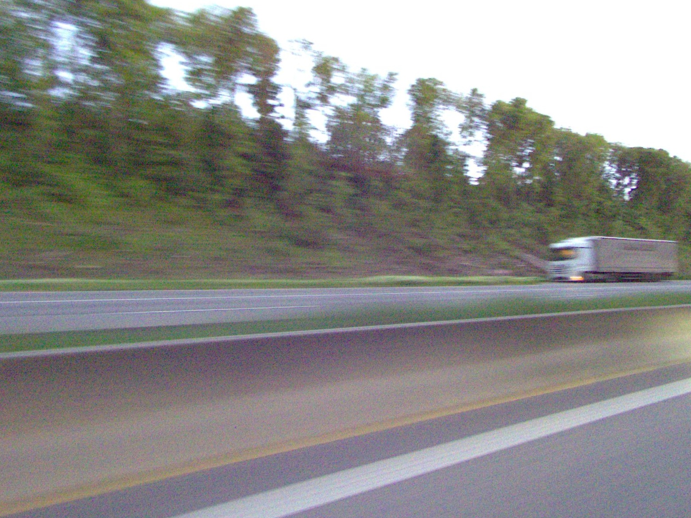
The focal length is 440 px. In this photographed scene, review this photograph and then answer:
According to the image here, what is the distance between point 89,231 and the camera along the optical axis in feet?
116

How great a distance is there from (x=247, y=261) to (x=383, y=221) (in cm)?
2083

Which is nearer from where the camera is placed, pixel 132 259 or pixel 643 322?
pixel 643 322

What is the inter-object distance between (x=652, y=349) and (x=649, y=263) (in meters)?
44.7

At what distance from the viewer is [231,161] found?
4847cm

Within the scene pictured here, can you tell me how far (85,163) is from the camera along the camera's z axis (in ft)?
137

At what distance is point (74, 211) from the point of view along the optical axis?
3904 centimetres

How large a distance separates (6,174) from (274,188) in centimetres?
2893

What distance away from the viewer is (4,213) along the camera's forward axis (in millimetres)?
35816

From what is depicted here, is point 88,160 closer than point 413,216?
Yes

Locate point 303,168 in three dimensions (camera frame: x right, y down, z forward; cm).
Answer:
(-477, -1003, 5083)

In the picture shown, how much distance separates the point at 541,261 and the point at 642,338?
57845mm

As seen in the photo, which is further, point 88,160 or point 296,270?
point 88,160

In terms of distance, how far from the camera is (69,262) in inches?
1235

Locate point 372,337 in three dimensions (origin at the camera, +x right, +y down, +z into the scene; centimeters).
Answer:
(24, 68, 396)

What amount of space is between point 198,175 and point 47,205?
17096mm

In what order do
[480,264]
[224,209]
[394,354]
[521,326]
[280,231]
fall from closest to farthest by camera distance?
[394,354], [521,326], [280,231], [224,209], [480,264]

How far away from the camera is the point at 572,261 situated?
38139mm

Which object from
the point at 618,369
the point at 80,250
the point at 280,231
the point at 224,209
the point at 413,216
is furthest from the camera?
the point at 413,216

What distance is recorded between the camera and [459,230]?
62.8m

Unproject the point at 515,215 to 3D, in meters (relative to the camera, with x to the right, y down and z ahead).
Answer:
(28.74, -7.07, 73.69)

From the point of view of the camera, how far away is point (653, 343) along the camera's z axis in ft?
21.4

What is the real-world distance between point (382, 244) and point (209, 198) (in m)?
19.4
